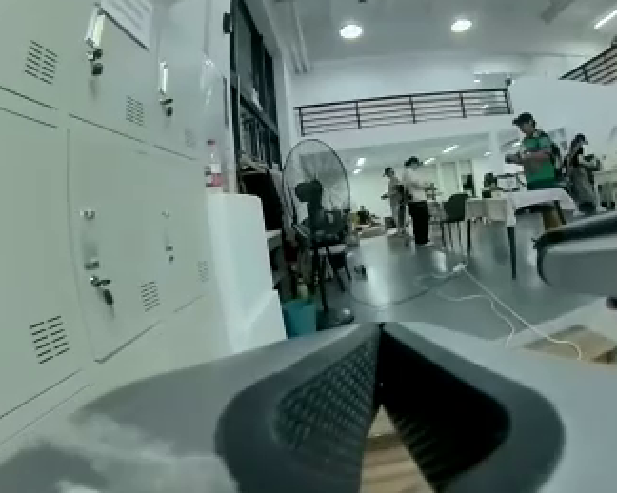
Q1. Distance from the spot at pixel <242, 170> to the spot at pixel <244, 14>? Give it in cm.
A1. 334.5

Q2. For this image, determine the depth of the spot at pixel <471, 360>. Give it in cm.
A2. 7.4

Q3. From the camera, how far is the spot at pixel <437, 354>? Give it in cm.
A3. 8.3

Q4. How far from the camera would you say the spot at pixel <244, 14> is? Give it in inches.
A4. 151.6

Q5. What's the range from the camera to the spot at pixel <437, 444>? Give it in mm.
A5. 79

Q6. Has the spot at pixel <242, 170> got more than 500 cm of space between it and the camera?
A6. No.

